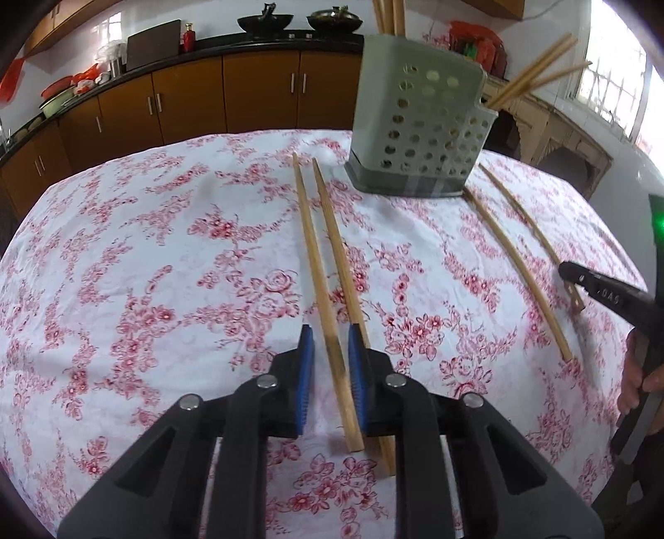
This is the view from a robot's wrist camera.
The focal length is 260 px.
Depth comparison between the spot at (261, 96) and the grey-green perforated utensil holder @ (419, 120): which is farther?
spot at (261, 96)
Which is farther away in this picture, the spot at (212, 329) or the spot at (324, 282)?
spot at (324, 282)
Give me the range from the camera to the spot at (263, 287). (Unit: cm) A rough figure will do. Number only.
15
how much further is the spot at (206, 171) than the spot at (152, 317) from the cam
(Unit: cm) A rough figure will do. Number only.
10
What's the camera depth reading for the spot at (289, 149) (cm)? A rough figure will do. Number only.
27
